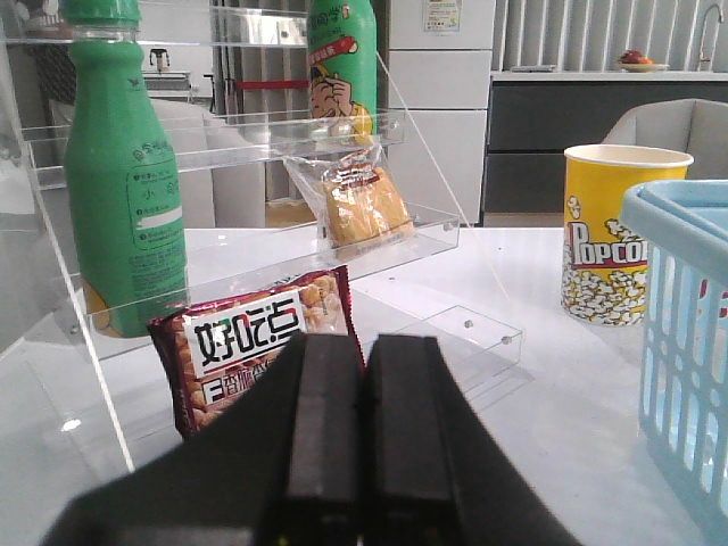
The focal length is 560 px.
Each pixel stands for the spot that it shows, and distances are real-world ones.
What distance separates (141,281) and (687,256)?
0.316 metres

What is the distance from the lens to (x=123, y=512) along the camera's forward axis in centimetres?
6.0

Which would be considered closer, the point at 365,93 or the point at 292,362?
the point at 292,362

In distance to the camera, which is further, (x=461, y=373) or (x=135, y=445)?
(x=461, y=373)

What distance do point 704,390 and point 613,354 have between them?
0.742ft

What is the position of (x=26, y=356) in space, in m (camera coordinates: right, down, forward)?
(-0.325, 0.105, 0.541)

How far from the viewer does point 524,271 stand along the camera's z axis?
2.482 feet

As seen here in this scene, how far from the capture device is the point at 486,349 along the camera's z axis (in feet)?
1.813

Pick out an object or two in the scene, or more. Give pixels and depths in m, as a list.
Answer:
- yellow popcorn cup (610, 234): 0.562 m
- bread (358, 206): 0.478 m
- maroon snack wrapper (256, 341): 0.356 m

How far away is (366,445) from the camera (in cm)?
8.4

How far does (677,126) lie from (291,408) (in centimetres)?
185.1

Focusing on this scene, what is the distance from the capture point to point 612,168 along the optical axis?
1.761 ft

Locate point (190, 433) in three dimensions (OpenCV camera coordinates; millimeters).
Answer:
(-103, 110, 332)

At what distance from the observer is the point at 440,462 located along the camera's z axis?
0.249 ft

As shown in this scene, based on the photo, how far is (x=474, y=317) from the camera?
24.50 inches

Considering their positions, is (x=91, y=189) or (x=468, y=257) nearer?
(x=91, y=189)

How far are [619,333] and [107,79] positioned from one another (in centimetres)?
52.2

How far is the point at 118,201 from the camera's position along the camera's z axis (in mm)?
334
